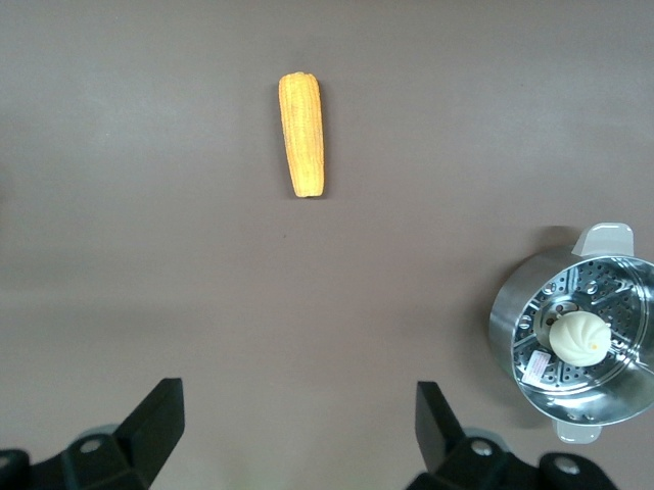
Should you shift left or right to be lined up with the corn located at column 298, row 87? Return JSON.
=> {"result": "left"}
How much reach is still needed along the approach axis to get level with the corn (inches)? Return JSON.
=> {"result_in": 13.6}
